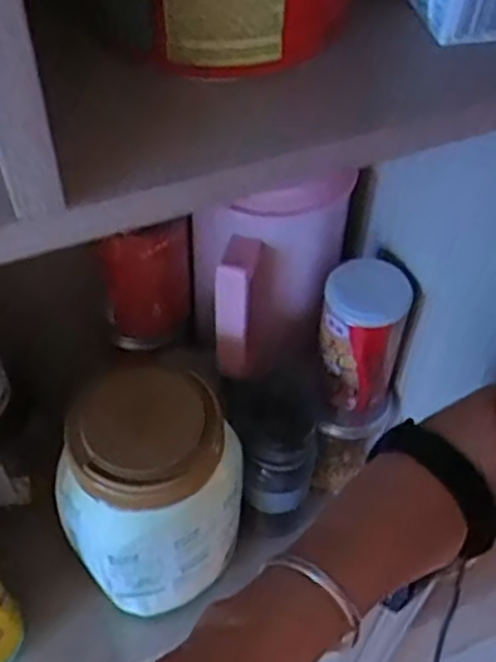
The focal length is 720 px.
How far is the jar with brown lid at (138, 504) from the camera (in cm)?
55.3
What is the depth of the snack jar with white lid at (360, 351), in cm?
58.4
